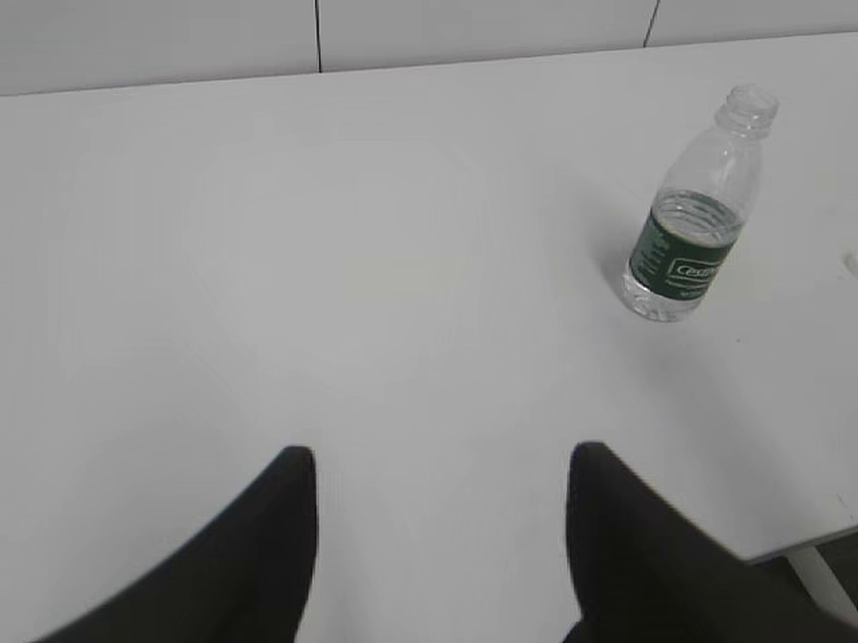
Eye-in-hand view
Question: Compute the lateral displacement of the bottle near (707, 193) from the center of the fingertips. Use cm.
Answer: right: 16.4 centimetres

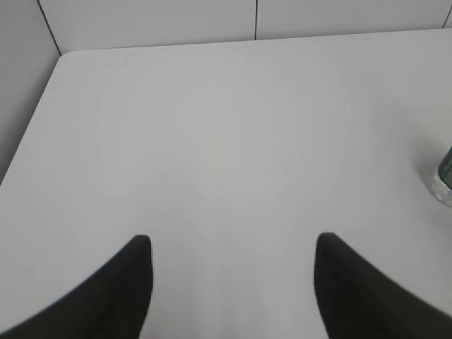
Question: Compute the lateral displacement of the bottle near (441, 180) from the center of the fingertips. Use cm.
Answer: right: 25.2 centimetres

